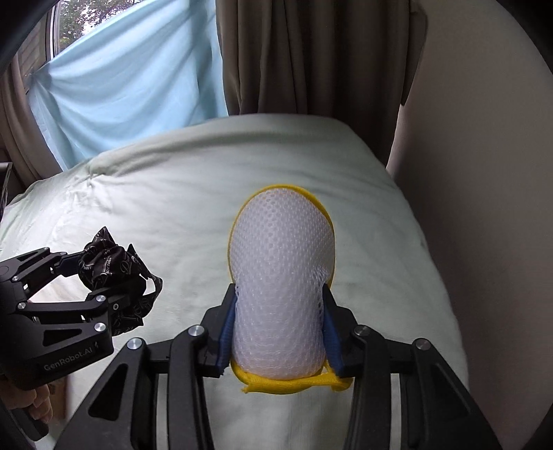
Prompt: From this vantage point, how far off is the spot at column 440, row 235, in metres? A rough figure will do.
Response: roughly 0.41 metres

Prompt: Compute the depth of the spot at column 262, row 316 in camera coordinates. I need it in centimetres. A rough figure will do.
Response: roughly 9 centimetres

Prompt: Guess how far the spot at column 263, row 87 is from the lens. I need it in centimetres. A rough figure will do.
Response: roughly 45 centimetres

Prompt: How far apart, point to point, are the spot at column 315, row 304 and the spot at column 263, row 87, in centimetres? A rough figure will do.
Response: roughly 56 centimetres

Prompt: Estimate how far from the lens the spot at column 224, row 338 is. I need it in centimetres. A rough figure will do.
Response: roughly 8 centimetres

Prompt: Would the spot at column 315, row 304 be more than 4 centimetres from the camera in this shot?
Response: yes

